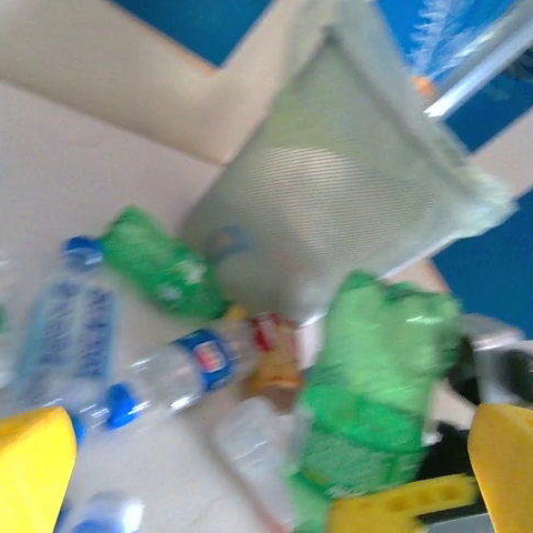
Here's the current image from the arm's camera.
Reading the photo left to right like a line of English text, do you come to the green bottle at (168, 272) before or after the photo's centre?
before

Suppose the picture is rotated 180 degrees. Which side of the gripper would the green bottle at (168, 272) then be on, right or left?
right

